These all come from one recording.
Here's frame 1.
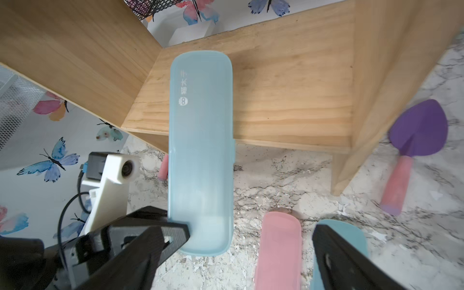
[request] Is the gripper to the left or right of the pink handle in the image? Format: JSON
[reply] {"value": "left"}
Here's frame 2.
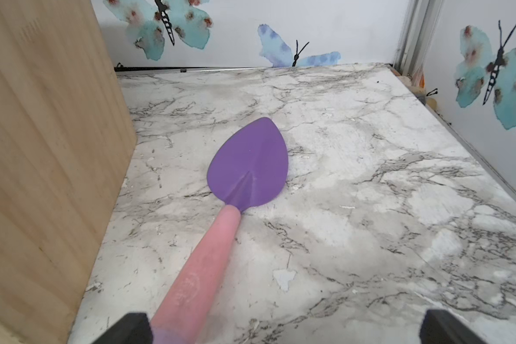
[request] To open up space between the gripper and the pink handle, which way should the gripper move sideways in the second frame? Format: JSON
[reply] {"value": "right"}
